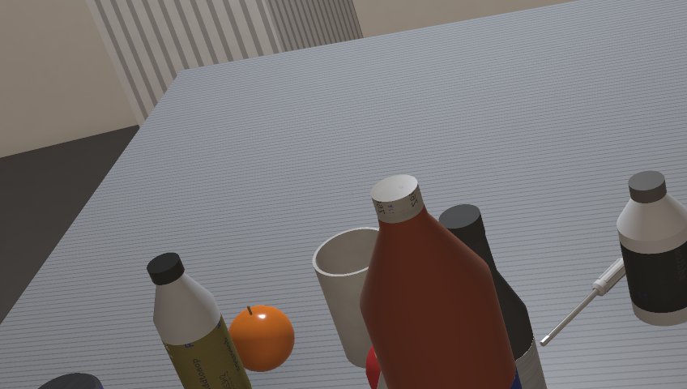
Operator: Which is nearest the camera out of pixel (224,311) and the bottle at (654,250)? Reply in plain English.
Robot: When pixel (224,311) and the bottle at (654,250) are compared by distance to the camera, the closer is the bottle at (654,250).
Operator: Which has more distance from the camera: pixel (224,384) or pixel (19,357)? Reply in plain English.
Robot: In this photo, of pixel (19,357) and pixel (224,384), the more distant one is pixel (19,357).
Operator: How far from the camera would you say the screwdriver at (597,289) is? No need to be exact. Reply in plain English.
Robot: The camera sees the screwdriver at (597,289) at a depth of 41 in.
Operator: the depth at pixel (431,335)? No need to be exact. Reply in plain English.
Robot: The depth of pixel (431,335) is 27 in.
Operator: What's the distance to pixel (224,324) from the camera position? No need to be exact. Reply in plain English.
Robot: The distance from the camera to pixel (224,324) is 40 in.
